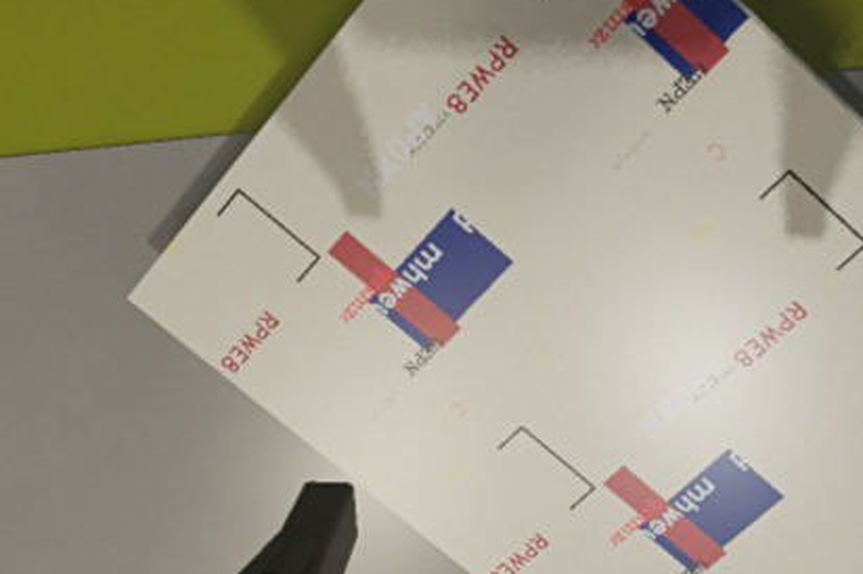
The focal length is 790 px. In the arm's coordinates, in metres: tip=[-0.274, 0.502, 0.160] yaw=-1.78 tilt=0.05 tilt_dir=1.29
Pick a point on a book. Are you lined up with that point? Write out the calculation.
Book: pixel (616, 273)
Spot straight below the gripper: (619, 343)
Error right in the image ≈ -0.001 m
Error up in the image ≈ 0.017 m
Image right, in the arm's axes = (cos(yaw), sin(yaw)) = (cos(-1.78), sin(-1.78)) = (-0.208, -0.978)
Image up, in the arm's axes = (-sin(yaw), cos(yaw)) = (0.978, -0.208)
Move = error right · image right + error up · image up = -0.001 · (-0.208, -0.978) + 0.017 · (0.978, -0.208) = (0.017, -0.003) m
Target = tip + move = (-0.274, 0.502) + (0.017, -0.003) = (-0.257, 0.499) m
Distance to move = √(0.017² + (-0.003)²) = 0.017 m
Lined up (within 0.02 m)? 0.017 < 0.02, so yes
